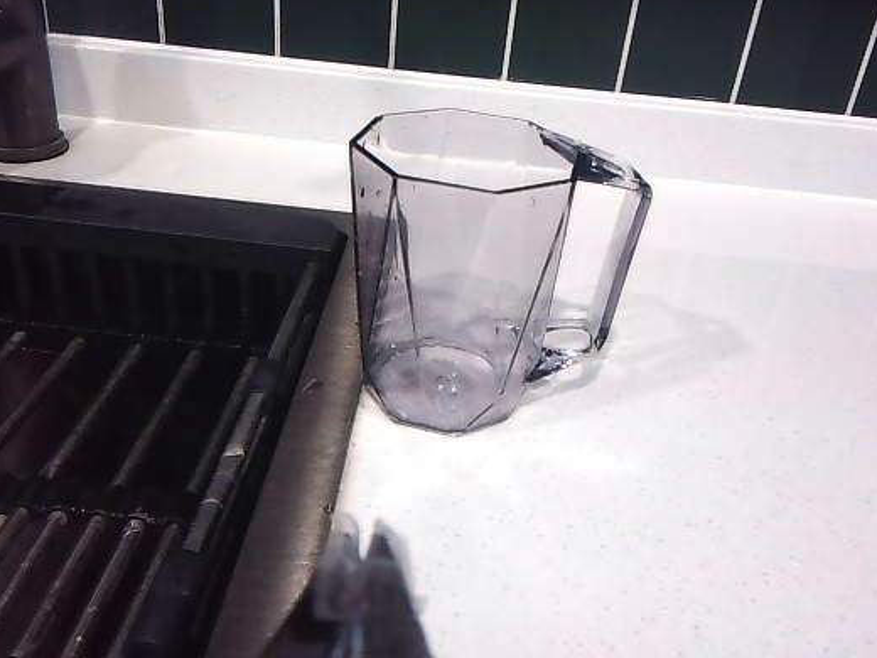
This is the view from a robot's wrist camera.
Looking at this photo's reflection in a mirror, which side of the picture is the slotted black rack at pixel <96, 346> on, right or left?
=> Right.
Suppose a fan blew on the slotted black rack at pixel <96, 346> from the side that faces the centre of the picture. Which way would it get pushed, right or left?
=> Left.
